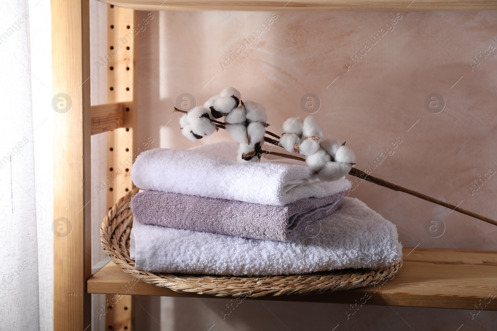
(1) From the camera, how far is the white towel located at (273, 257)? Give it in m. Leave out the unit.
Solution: 0.646
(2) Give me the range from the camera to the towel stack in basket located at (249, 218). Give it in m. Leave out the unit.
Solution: 0.645
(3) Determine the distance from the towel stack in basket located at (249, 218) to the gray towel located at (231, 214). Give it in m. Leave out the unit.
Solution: 0.025
